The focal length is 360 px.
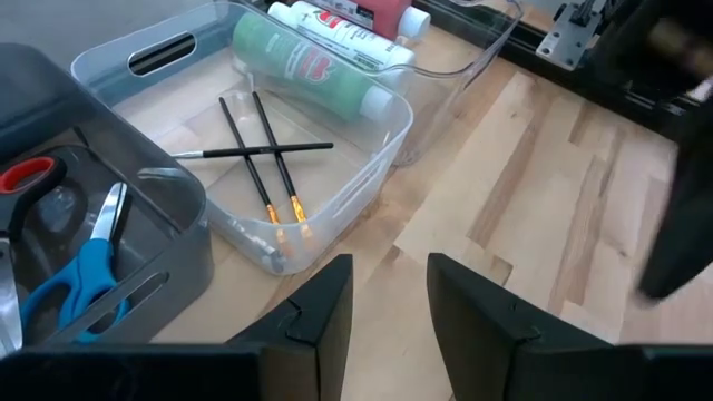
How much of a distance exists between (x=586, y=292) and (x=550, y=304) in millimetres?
37

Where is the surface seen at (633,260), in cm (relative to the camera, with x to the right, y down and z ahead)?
(23.7, 4.8, 30.9)

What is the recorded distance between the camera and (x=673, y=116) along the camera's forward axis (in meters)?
0.407

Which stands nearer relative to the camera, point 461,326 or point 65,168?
point 461,326

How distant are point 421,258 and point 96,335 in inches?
8.15

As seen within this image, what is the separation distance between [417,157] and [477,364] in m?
0.278

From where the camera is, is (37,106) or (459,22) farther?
(459,22)

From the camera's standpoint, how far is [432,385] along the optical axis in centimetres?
22.4

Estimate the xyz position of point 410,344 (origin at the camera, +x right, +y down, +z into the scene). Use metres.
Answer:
(0.034, 0.092, 0.237)

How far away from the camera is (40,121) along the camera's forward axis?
0.276m

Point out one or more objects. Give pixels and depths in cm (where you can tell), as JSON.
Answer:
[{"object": "grey bin", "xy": [67, 224], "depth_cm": 25.2}, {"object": "clear tray", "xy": [368, 179]}, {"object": "green tube", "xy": [302, 67], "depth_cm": 31.3}]

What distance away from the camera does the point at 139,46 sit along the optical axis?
0.281m

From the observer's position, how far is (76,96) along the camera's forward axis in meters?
0.235

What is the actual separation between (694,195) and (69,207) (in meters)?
0.356

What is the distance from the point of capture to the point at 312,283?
83 millimetres

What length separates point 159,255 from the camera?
0.185 meters

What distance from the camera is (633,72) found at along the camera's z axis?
0.155 meters

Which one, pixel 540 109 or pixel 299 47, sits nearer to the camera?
pixel 299 47
